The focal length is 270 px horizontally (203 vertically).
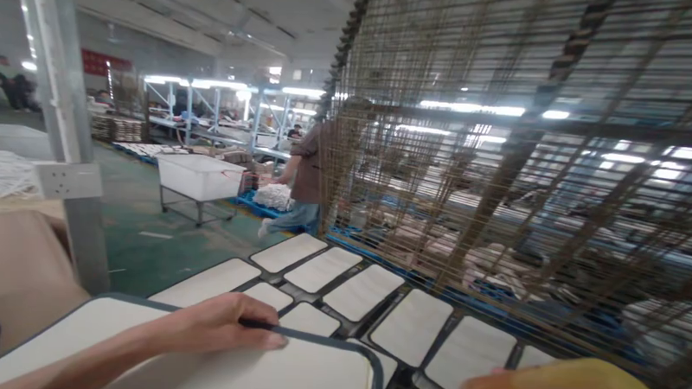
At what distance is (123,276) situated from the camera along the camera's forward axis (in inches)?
55.10

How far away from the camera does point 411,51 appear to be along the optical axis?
30.64 inches

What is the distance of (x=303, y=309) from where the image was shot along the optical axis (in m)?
0.74

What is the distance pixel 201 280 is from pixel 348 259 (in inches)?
20.78

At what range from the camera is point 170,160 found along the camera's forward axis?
2238 mm

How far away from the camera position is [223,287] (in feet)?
2.50

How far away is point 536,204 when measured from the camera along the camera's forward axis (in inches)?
129.14

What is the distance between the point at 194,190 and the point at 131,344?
237.7cm

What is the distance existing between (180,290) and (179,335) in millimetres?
688

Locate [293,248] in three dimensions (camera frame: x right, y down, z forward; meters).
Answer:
(-0.209, 0.279, 1.027)

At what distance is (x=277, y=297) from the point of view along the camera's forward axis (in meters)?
0.75

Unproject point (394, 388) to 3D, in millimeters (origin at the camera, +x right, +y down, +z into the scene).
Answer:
(96, 530, 538)

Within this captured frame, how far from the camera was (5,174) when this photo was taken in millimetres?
1024

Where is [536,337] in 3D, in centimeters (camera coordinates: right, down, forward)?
(51.9, 52.6, 78.1)

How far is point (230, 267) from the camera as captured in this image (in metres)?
0.87
